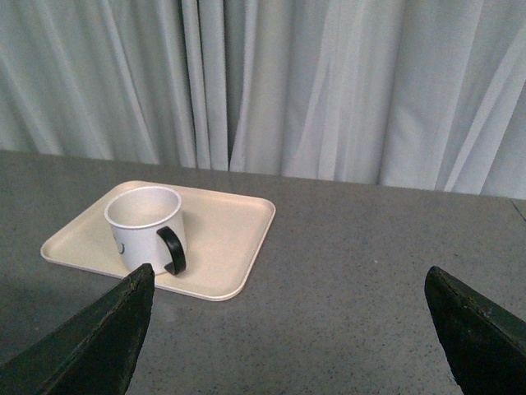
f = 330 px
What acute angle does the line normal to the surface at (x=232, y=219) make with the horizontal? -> Around 88°
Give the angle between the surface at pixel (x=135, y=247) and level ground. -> Around 87°
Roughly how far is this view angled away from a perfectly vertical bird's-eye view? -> Around 58°
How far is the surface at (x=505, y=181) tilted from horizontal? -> Around 86°
